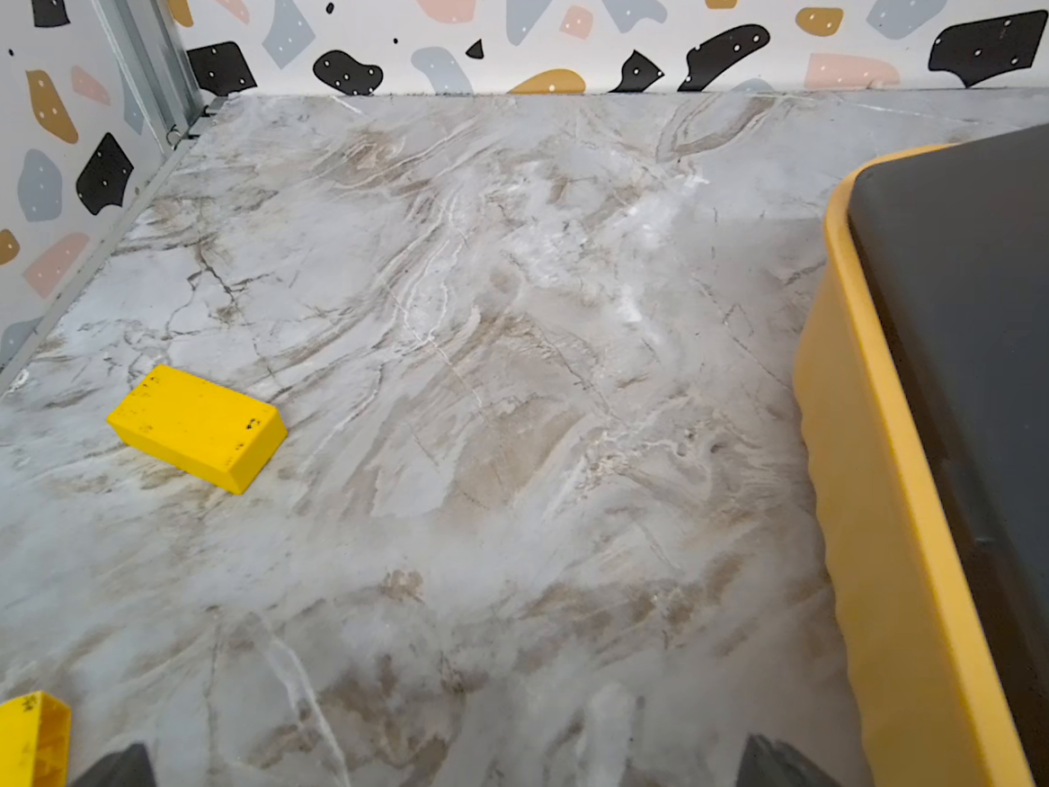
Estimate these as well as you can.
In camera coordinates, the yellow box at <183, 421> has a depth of 0.226 metres.
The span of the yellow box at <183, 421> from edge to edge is 0.033 metres.
